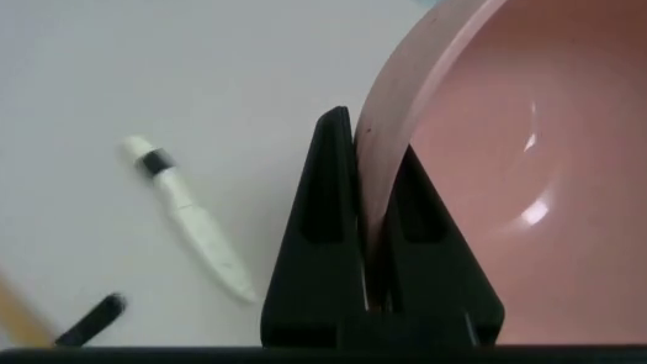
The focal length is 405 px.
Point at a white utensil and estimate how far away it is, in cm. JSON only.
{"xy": [187, 216], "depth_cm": 38.1}
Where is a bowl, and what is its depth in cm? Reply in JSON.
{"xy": [553, 142], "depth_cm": 15.6}
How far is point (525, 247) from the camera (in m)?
0.159
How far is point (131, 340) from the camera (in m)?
0.317
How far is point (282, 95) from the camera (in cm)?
51.5
